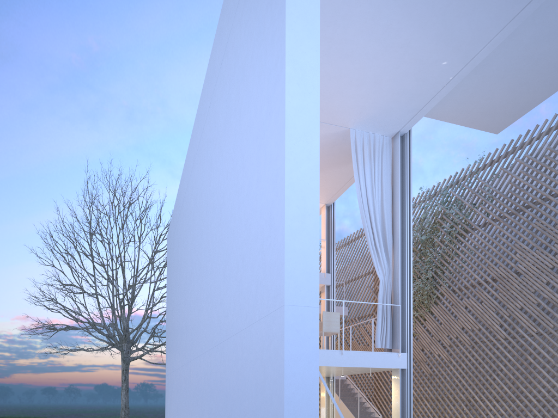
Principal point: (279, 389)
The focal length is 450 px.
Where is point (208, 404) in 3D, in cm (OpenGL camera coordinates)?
(-68, -15, -435)

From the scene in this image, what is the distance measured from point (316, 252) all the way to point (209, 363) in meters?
2.25

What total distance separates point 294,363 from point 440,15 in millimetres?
3020

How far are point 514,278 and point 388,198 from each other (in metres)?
1.96

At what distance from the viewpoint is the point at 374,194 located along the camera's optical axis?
472 centimetres

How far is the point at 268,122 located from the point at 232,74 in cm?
137

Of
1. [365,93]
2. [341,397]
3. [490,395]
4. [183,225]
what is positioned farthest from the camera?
[341,397]

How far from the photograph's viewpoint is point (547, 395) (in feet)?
16.6

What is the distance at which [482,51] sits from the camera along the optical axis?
3633 millimetres

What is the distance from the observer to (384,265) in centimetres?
476

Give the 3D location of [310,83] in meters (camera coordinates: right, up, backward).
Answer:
(0.16, 1.59, -2.34)

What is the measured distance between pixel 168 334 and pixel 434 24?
6777mm

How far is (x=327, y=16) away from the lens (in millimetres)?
3310

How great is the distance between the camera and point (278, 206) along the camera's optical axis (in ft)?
7.78

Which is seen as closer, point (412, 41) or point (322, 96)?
point (412, 41)

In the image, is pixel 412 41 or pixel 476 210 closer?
pixel 412 41

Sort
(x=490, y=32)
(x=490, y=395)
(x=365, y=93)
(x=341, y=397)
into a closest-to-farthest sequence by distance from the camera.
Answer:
(x=490, y=32) → (x=365, y=93) → (x=490, y=395) → (x=341, y=397)

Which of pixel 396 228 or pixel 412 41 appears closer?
pixel 412 41

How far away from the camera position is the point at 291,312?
7.47 feet

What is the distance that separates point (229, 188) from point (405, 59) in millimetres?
1847

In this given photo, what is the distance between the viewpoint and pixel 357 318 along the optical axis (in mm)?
8494

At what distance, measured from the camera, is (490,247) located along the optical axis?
19.0 feet

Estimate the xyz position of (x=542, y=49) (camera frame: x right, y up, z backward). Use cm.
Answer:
(229, 295, -389)
